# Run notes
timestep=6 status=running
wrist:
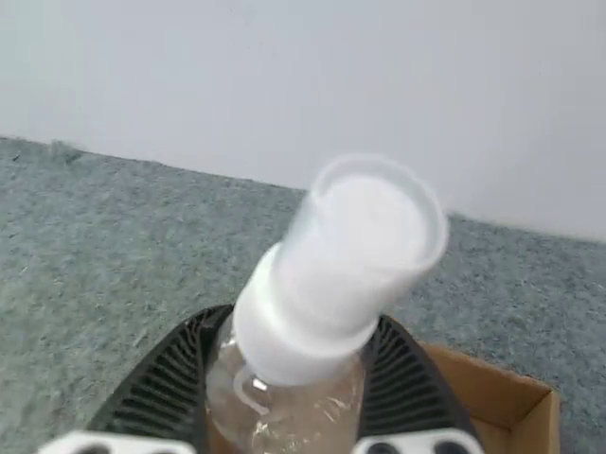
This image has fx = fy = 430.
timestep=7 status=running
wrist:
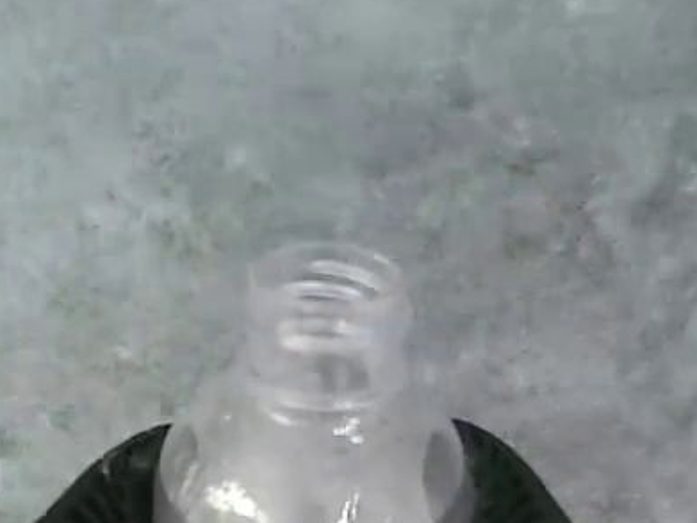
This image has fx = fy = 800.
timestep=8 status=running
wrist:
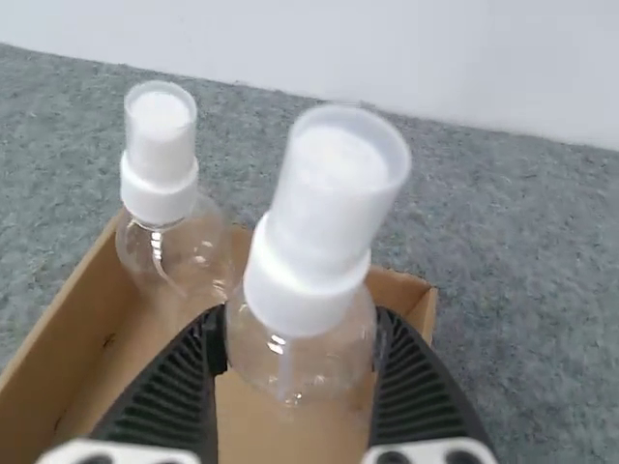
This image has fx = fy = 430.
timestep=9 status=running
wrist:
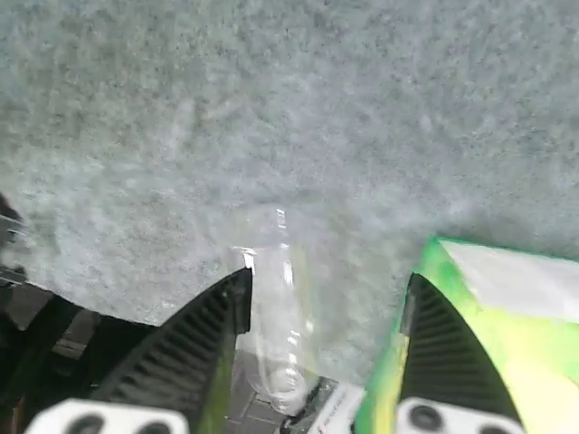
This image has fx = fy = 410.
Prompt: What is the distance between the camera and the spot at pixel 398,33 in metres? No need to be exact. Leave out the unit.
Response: 0.17

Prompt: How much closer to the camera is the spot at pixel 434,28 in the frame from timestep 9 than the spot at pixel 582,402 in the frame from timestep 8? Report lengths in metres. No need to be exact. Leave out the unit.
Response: 0.13

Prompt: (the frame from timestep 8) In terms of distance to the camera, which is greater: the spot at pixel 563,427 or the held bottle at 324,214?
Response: spot at pixel 563,427

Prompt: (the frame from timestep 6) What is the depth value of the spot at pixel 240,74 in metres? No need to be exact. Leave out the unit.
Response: 0.44

